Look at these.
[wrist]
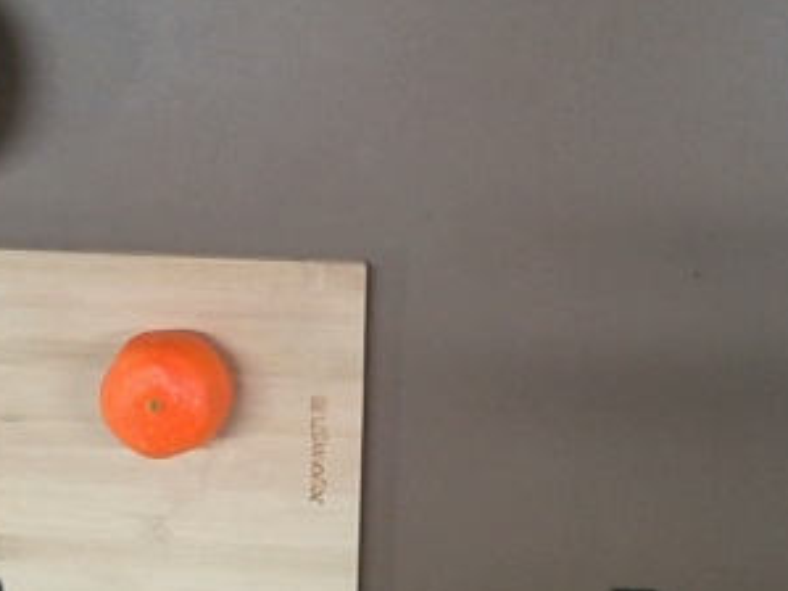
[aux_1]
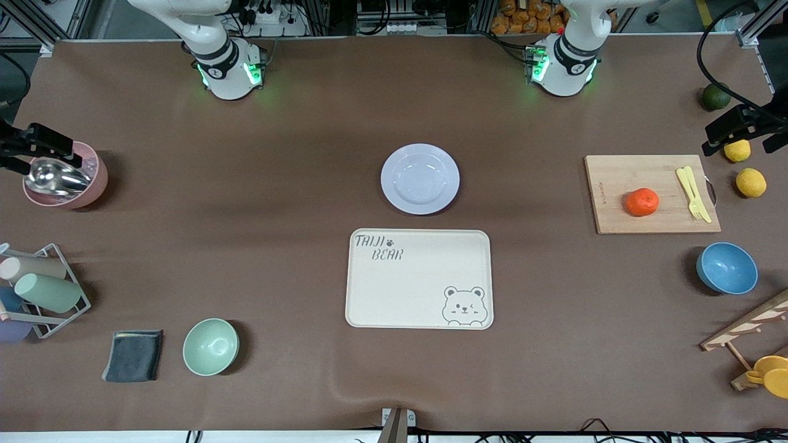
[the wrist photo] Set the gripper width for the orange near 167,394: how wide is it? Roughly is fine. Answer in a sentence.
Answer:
The orange near 167,394 has a width of 8 cm.
